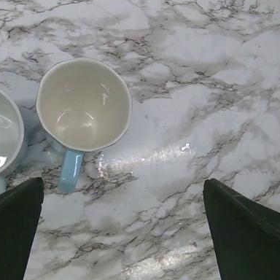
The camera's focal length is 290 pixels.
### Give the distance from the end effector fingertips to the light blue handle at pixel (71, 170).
108 mm

